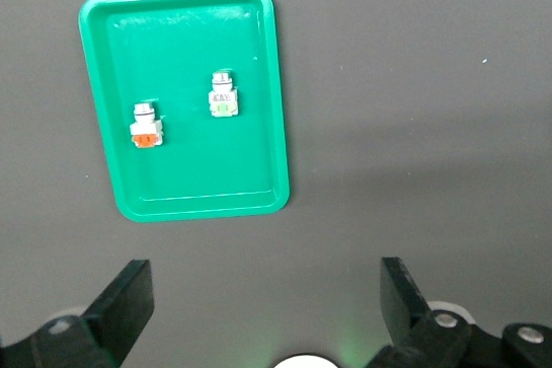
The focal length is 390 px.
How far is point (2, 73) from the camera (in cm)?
56.7
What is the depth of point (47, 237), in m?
0.637
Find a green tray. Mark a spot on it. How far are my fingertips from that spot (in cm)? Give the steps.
Where the fingertips would meet: pixel (268, 284), depth: about 16.4 cm
Green tray: pixel (155, 46), depth: about 55.8 cm
Ahead = object depth - fingertip depth = 55.8 - 16.4 = 39.4 cm
Right of the fingertips: about -18.5 cm
Down from the fingertips: about -19.0 cm
Straight-line distance = sqrt(ahead^2 + right^2 + down^2) = sqrt(39.4^2 + (-18.5)^2 + (-19.0)^2) = 47.5 cm
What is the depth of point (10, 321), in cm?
67.8
